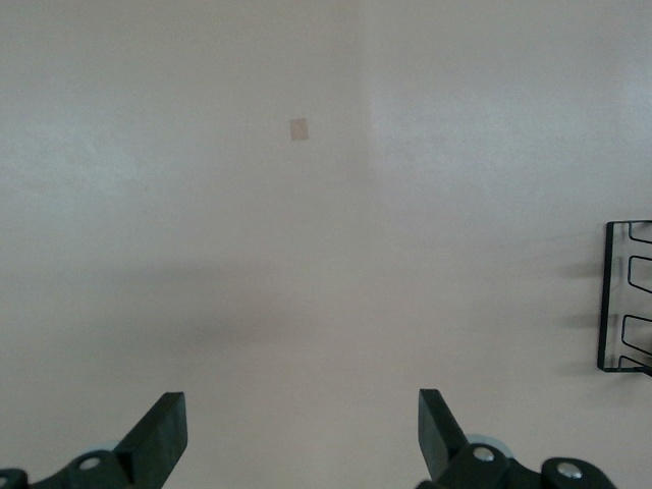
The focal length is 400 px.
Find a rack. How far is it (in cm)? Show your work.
Location: (626, 313)
Edges: (624, 221), (624, 371)
Size in the image = 371 − 221 = 150 px
Real size ≈ 22.7 cm
Depth = focal length × real size / size in the image = 400 × 22.7 / 150 = 60.5 cm
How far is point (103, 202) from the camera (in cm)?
56.8
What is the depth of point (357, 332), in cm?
59.0
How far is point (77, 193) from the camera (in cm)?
56.6
